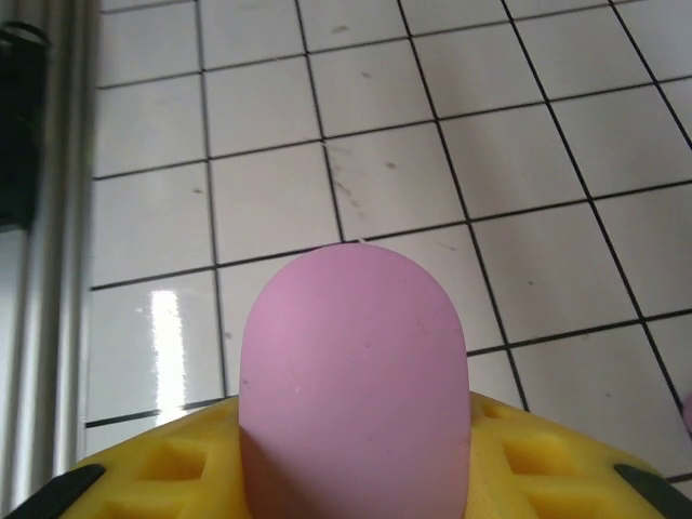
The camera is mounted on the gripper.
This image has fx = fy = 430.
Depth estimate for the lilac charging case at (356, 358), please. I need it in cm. It's about 7.2 cm away.
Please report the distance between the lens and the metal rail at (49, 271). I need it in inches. Its depth is about 13.1 in.
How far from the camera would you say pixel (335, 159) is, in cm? That's 36.0 cm.
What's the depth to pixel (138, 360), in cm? Roughly 30.7 cm from the viewpoint.
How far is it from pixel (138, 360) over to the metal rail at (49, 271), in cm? Straight line: 10.9 cm.
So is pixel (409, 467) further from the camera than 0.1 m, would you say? No.
